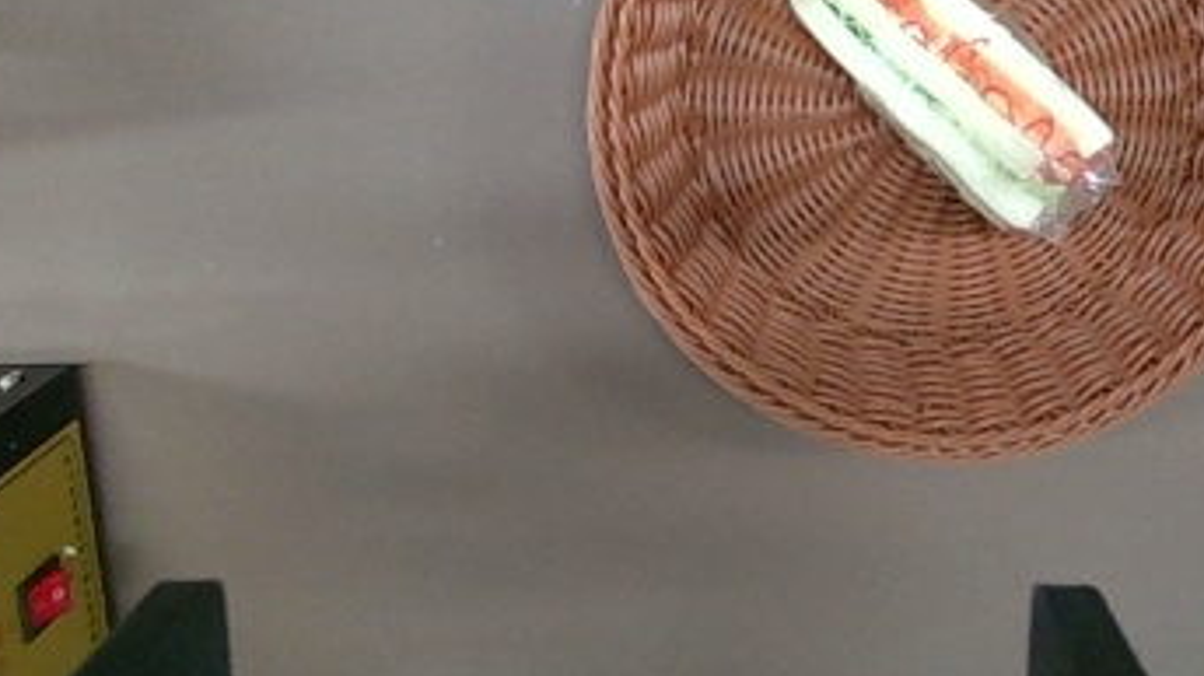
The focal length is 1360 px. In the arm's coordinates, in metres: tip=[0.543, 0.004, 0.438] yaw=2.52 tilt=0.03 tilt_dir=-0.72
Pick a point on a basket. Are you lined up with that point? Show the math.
Basket: at (806, 257)
Where the gripper would land: (735, 129)
Gap right in the picture ≈ 0.030 m
Gap up in the picture ≈ -0.057 m
Picture right, in the arm's axes = (cos(yaw), sin(yaw)) = (cos(2.52), sin(2.52)) = (-0.813, 0.582)
Picture up, in the arm's axes = (-sin(yaw), cos(yaw)) = (-0.582, -0.813)
Move = gap right × picture right + gap up × picture up = 0.030 × (-0.813, 0.582) + (-0.057) × (-0.582, -0.813) = (0.009, 0.064) m
New position = tip + move = (0.543, 0.004) + (0.009, 0.064) = (0.552, 0.068) m
Distance to move = √(0.009² + 0.064²) = 0.065 m
Lined up (within 0.02 m)? 0.065 ≥ 0.02, so no
